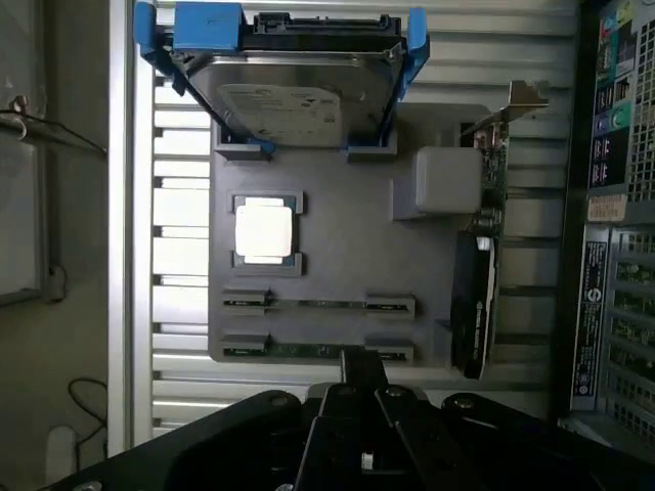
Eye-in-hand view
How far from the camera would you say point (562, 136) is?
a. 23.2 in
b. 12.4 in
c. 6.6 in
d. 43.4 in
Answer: b
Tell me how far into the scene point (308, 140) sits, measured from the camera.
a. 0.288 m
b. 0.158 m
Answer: a
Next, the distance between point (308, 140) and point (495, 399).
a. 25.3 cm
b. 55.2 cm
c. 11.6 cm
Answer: a
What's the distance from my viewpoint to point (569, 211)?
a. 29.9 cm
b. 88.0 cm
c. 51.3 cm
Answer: a
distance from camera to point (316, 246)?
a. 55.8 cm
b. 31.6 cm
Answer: b
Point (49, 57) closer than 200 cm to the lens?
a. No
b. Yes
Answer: b
